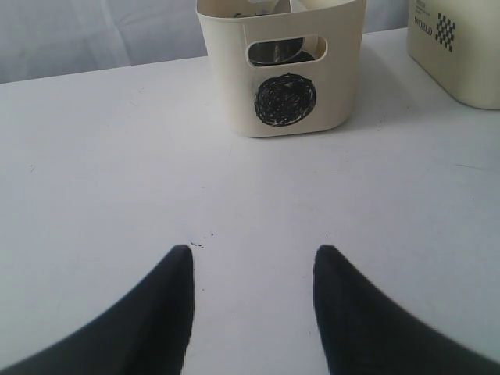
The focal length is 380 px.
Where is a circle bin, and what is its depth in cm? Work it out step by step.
Pixel: (280, 70)
Edge pixels: (213, 69), (357, 69)
Apparent span = 357 − 213 = 144 px
Real span ≈ 15.3 cm
Distance = focal length × real span / apparent span = 380 × 15.3 / 144 = 40.4 cm
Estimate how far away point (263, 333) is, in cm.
26.1
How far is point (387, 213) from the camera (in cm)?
33.6
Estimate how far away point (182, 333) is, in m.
0.123
